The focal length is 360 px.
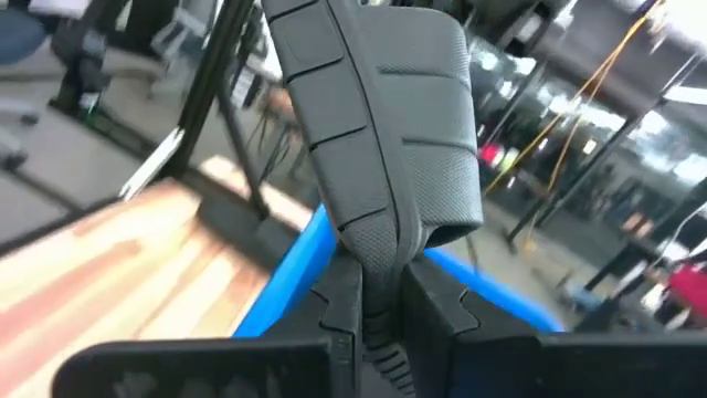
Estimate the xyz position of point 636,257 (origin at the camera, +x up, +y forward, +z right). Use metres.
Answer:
(-0.706, 4.121, 3.305)

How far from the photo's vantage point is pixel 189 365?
3.4cm

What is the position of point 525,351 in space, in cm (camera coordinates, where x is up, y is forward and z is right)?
(-1.8, 4.2, 2.1)

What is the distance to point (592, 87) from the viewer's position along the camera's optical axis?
14.364 ft

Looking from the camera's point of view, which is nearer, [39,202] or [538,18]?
[538,18]

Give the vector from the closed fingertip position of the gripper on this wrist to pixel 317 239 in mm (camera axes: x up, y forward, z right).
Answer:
(-35, 337, -52)

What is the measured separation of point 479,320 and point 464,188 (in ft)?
0.156

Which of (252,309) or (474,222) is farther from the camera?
(252,309)

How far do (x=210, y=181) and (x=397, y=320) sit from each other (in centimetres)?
77.0

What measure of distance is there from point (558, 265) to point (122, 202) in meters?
5.610

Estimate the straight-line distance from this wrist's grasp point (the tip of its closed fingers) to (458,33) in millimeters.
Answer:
72

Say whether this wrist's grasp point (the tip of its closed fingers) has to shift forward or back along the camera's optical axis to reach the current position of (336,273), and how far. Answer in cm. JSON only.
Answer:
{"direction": "back", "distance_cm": 2.7}

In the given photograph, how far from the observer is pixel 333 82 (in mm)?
103

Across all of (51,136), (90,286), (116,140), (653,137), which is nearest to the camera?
(90,286)

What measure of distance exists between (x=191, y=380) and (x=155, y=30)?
392.6cm

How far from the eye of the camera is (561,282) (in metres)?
4.371

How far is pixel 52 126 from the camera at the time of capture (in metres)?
2.045

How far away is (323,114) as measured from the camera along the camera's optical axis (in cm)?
10.2

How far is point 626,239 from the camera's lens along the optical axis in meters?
4.159

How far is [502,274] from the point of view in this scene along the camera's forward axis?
3.776 m

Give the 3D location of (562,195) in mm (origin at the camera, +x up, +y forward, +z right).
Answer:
(12, 4991, 2953)

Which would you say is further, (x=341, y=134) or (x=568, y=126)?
(x=568, y=126)

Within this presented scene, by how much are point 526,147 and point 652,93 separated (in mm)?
1460

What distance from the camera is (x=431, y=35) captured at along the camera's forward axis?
108 mm

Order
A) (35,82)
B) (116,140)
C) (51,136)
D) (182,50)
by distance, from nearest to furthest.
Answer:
(116,140)
(51,136)
(35,82)
(182,50)

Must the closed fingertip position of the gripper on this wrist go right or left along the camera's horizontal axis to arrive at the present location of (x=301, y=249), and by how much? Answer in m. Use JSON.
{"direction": "left", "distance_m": 0.067}

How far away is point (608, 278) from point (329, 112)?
17.622 ft
